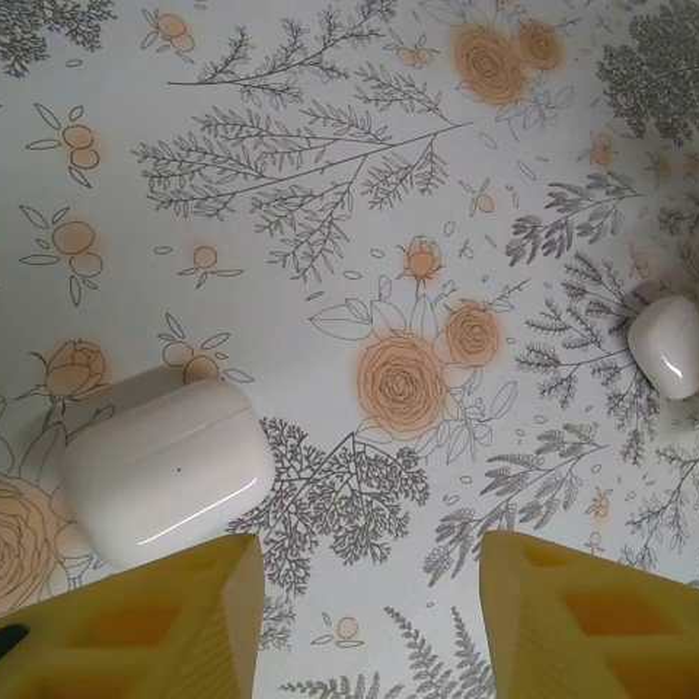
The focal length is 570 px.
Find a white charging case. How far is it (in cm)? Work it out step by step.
Location: (158, 476)
Opposite edges: (75, 515), (262, 434)
Size in the image = sqrt((262 - 75)**2 + (515 - 434)**2) = 204 px
Actual size ~ 5.7 cm
Depth = focal length * actual size / size in the image = 570 * 5.7 / 204 = 15.9 cm
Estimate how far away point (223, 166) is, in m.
0.215
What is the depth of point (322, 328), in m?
0.217
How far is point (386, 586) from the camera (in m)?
0.206
